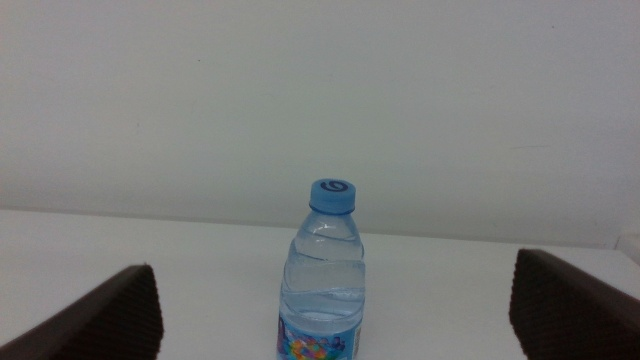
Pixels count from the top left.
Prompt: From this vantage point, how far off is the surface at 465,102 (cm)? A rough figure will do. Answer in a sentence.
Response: In camera coordinates, the surface at 465,102 has a depth of 61cm.

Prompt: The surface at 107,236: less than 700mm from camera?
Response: Yes.

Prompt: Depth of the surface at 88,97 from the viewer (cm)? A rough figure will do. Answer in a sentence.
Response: The camera is separated from the surface at 88,97 by 60cm.

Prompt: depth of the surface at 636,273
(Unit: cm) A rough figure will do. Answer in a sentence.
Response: The distance from the camera to the surface at 636,273 is 59cm.

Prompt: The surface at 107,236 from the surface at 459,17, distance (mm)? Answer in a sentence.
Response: From the surface at 107,236 to the surface at 459,17 it is 517mm.

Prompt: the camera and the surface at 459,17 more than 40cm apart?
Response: Yes.

